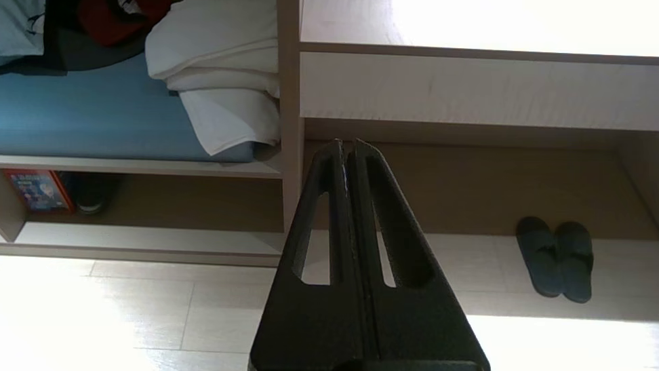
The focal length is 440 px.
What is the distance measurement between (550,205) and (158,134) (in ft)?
4.059

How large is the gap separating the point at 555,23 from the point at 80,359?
1301 mm

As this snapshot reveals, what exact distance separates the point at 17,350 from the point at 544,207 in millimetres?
1591

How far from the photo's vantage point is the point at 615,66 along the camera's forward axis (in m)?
0.742

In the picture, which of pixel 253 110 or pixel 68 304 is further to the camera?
pixel 68 304

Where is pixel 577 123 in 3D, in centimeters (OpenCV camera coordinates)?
(45.1, -11.4, 82.0)

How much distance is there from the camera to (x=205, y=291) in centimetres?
123.5

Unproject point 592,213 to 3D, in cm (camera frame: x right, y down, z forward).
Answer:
(85.5, 8.8, 147.5)

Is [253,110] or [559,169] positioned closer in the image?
[253,110]

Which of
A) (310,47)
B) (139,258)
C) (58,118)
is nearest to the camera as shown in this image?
(310,47)

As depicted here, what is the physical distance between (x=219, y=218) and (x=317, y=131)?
48.8cm

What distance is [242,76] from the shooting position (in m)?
0.941

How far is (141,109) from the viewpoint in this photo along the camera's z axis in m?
0.934

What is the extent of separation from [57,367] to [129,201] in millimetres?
482

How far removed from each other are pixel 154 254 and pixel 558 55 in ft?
3.562

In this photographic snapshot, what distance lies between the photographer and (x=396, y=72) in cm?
75.9

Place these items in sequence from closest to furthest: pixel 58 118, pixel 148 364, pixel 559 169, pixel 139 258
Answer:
pixel 58 118 → pixel 148 364 → pixel 139 258 → pixel 559 169

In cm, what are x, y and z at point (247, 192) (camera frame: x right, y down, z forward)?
(-25.2, 2.0, 136.3)

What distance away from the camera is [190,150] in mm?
941

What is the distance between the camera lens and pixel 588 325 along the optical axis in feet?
4.074

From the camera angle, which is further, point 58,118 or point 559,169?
point 559,169

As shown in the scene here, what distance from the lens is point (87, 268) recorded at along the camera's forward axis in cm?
125.4

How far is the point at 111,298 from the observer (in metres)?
1.205
